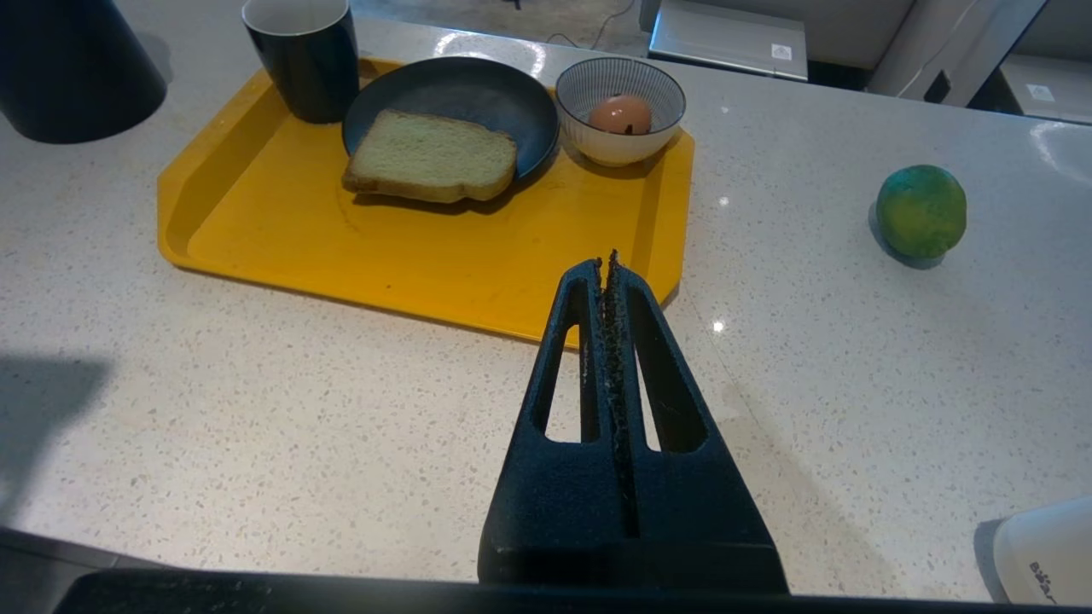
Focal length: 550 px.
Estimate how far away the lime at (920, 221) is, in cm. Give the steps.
Real size ≈ 7.6 cm
Edges: (920, 165), (920, 257)
Size in the image = 257 − 165 = 92 px
Depth = focal length × real size ÷ size in the image = 550 × 7.6 ÷ 92 = 45.4 cm
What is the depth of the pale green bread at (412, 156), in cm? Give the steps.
Real size ≈ 13.7 cm
Edges: (357, 149), (514, 169)
Size in the image = √((514 − 357)² + (169 − 149)²) = 158 px
Depth = focal length × real size ÷ size in the image = 550 × 13.7 ÷ 158 = 47.7 cm
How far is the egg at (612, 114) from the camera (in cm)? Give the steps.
Real size ≈ 5.5 cm
Edges: (590, 114), (651, 114)
Size in the image = 651 − 590 = 61 px
Depth = focal length × real size ÷ size in the image = 550 × 5.5 ÷ 61 = 49.6 cm
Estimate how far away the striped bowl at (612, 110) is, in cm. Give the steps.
Real size ≈ 11.3 cm
Edges: (561, 120), (684, 98)
Size in the image = √((684 − 561)² + (120 − 98)²) = 125 px
Depth = focal length × real size ÷ size in the image = 550 × 11.3 ÷ 125 = 49.7 cm
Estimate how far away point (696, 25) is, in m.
1.723
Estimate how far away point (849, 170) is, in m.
0.525
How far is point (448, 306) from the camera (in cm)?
41.5
